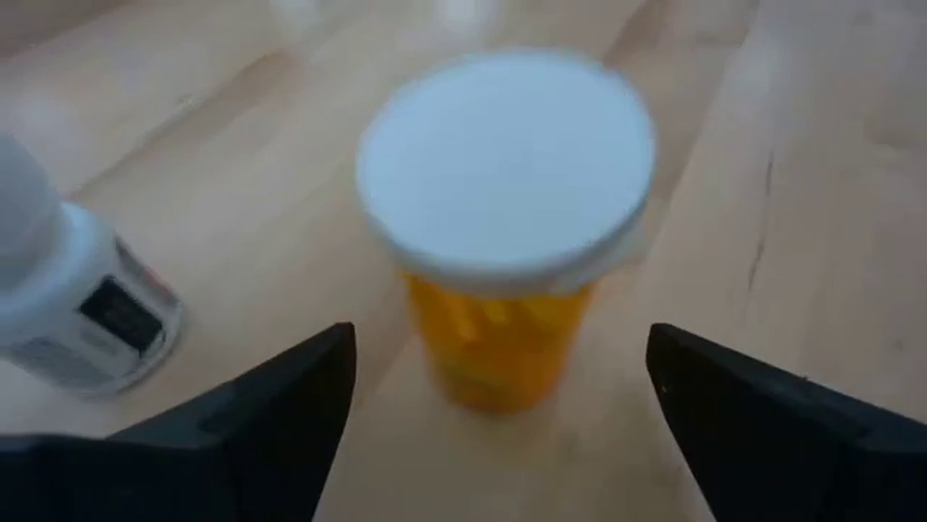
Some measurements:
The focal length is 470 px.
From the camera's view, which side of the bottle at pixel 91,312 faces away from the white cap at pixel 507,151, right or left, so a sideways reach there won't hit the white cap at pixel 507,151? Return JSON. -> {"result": "left"}
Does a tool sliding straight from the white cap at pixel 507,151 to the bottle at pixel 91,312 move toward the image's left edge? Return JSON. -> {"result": "yes"}
